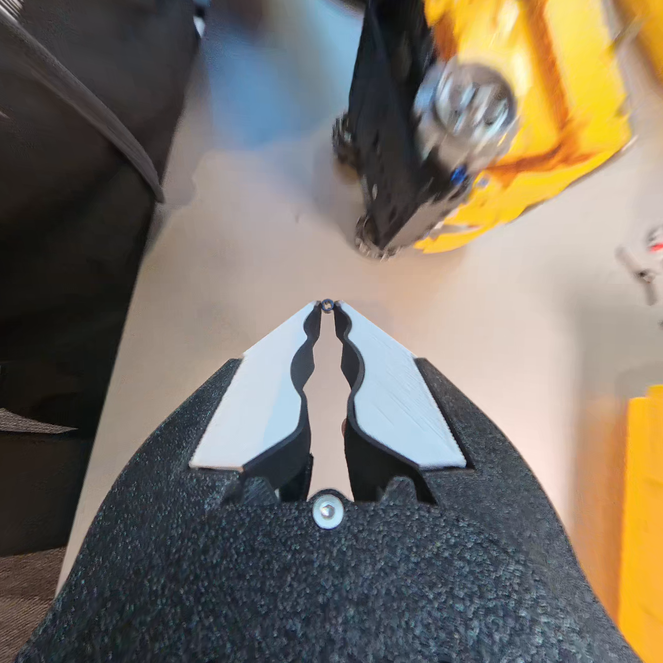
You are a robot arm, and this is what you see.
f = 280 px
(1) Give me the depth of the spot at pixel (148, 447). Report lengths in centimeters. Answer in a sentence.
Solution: Relative to the camera, the spot at pixel (148, 447) sits at a depth of 6.7 centimeters.
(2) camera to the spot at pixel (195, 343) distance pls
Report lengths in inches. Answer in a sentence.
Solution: The spot at pixel (195, 343) has a depth from the camera of 7.7 inches.
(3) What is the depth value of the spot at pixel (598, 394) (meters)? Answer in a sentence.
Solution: The camera is separated from the spot at pixel (598, 394) by 0.219 meters.
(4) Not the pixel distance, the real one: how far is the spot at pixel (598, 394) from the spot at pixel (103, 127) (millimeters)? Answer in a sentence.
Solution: In the real scene, the spot at pixel (598, 394) and the spot at pixel (103, 127) are separated by 371 millimeters, point to point.
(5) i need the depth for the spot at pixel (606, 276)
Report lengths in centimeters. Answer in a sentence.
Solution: The spot at pixel (606, 276) sits 23.5 centimeters from the camera.
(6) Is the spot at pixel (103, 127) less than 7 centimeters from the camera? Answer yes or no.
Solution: No.
